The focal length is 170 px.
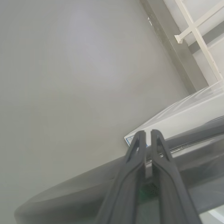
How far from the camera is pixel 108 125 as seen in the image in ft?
2.672

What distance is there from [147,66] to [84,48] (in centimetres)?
44.5

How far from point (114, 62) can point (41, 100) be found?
0.475 meters

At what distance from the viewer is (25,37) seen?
0.774 meters

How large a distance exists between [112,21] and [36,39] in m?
0.547

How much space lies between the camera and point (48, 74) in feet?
2.496

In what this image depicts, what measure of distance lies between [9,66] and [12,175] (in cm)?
37.1

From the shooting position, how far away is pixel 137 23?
4.285ft

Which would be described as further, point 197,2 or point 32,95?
point 197,2

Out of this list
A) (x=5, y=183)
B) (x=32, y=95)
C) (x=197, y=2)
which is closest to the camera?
(x=5, y=183)

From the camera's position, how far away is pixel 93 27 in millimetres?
1026

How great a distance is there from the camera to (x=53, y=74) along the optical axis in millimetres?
774

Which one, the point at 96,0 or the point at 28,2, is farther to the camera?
the point at 96,0

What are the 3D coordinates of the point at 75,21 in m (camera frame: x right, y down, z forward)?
(-0.183, -0.468, 0.962)

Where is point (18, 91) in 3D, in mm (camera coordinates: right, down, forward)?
(-312, -72, 675)

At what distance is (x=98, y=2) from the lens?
114.4 cm

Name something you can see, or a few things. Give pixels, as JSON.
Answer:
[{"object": "white rack", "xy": [195, 27]}]

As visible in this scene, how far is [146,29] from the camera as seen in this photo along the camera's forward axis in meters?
1.348
